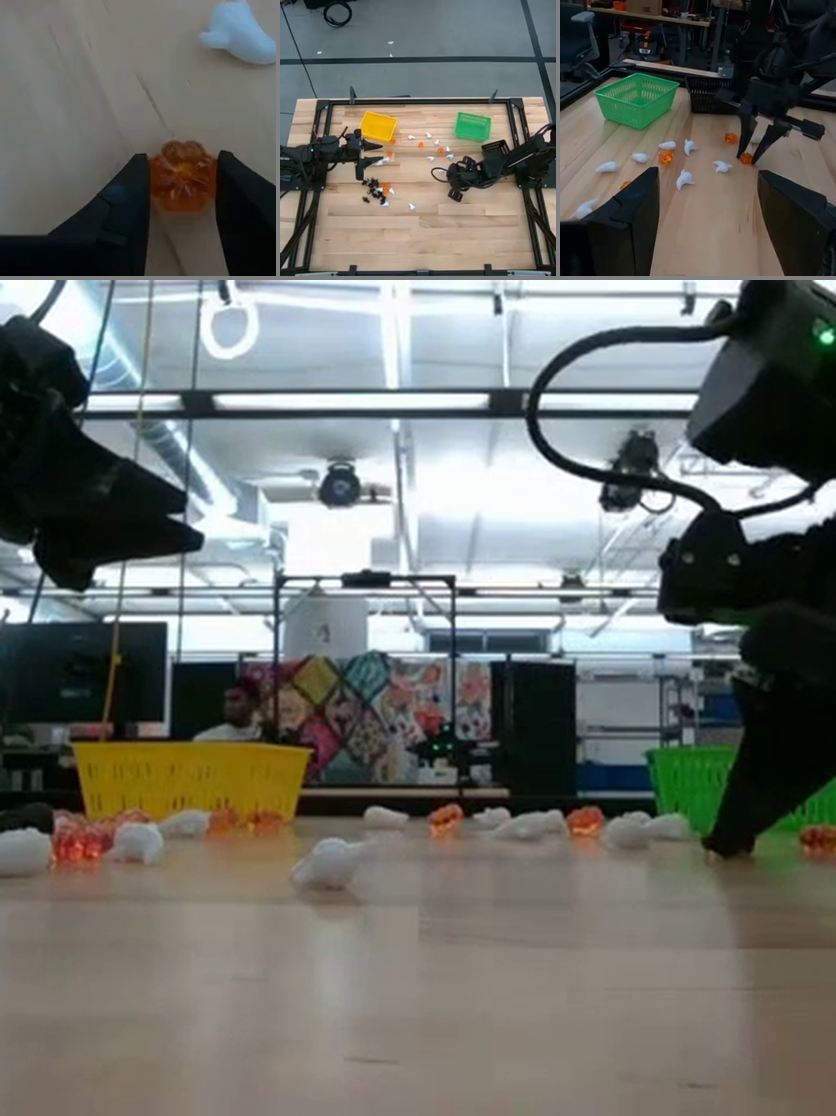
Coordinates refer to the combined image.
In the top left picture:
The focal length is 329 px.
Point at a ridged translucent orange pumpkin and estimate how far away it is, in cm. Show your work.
Pixel: (181, 177)
Edges: (182, 142), (182, 211)
Apparent span = 211 - 142 = 69 px
True span: about 2.2 cm
Distance from the camera = focal length * true span / apparent span = 329 * 2.2 / 69 = 10.5 cm
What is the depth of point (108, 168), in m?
0.11
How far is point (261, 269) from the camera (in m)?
0.07
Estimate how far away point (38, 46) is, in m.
0.12
